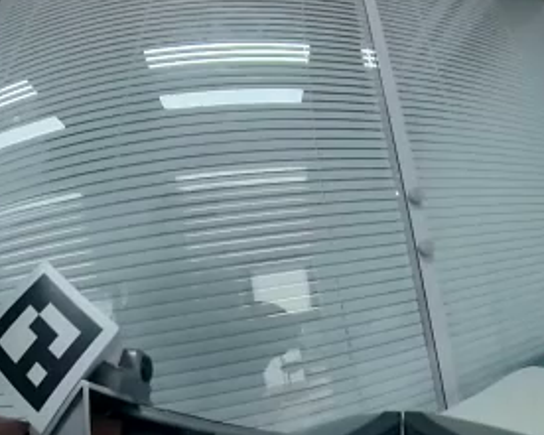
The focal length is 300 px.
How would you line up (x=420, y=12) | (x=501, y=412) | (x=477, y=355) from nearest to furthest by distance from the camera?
(x=501, y=412) → (x=477, y=355) → (x=420, y=12)

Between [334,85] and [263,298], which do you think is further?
[334,85]

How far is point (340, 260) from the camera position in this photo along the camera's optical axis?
0.525m

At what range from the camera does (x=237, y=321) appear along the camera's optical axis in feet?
1.635

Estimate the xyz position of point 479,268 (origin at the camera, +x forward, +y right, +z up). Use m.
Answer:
(0.518, 0.433, -0.105)

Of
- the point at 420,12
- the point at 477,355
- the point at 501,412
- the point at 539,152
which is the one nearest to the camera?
the point at 501,412

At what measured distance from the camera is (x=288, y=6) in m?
0.691

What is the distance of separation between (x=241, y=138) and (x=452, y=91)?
21.05 inches

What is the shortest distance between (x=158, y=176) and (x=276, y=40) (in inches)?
15.14

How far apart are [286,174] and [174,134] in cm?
22.4

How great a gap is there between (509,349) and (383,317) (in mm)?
324

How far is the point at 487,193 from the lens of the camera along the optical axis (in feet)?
1.865

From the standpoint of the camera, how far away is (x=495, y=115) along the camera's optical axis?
0.634 metres

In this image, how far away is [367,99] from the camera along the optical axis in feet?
2.027

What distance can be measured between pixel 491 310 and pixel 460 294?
0.307 ft

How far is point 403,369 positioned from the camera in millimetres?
465

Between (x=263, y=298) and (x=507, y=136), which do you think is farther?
(x=507, y=136)

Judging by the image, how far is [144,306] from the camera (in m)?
0.507

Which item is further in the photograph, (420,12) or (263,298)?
(420,12)

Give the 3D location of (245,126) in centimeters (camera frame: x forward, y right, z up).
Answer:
(59.5, -5.5, 17.1)

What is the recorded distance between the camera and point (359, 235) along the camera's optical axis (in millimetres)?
537

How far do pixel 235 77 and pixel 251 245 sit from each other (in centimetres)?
34.7

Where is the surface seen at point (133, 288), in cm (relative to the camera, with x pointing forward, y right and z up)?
(51.5, -23.7, -11.1)
